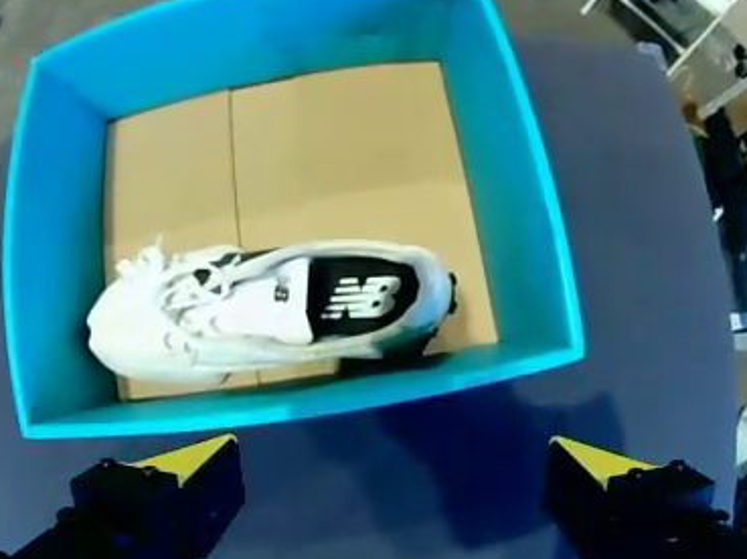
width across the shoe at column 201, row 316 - 7.4 centimeters
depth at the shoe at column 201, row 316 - 26.0 centimeters
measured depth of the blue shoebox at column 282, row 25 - 29.5 centimeters
